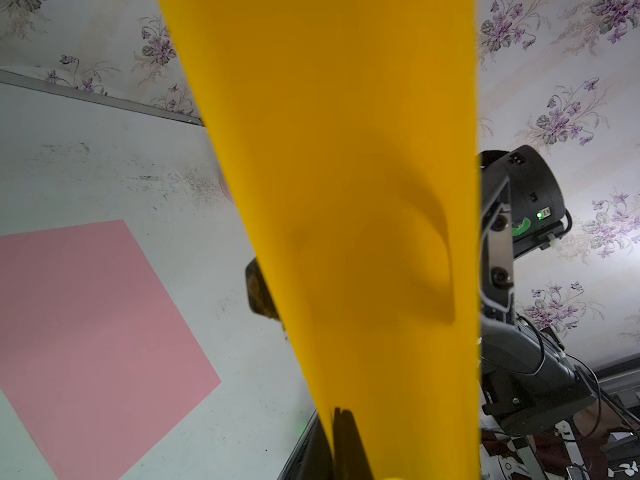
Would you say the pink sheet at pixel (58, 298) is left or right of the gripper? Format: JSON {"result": "left"}
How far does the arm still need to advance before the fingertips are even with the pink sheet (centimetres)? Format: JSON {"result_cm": 24.0}
